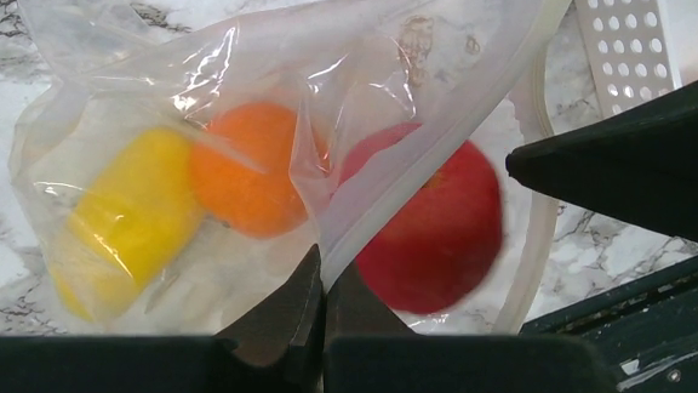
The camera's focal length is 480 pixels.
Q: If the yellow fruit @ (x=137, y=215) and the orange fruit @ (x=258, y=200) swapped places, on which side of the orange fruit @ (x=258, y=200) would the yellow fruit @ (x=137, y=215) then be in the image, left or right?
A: right
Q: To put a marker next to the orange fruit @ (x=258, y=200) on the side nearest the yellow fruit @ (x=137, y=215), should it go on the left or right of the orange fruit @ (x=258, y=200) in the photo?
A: left
